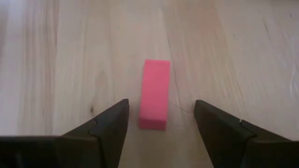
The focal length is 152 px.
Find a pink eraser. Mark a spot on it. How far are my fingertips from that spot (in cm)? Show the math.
Where the fingertips would meet: pixel (163, 109), depth: about 10.9 cm
Pink eraser: pixel (155, 101), depth: about 10.0 cm
Ahead = object depth - fingertip depth = 10.0 - 10.9 = -0.9 cm
Right of the fingertips: about -0.6 cm
Down from the fingertips: about -0.7 cm
Straight-line distance = sqrt(ahead^2 + right^2 + down^2) = sqrt((-0.9)^2 + (-0.6)^2 + (-0.7)^2) = 1.3 cm
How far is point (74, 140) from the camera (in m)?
0.04
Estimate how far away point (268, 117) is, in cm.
10.1
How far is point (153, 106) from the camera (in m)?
0.10
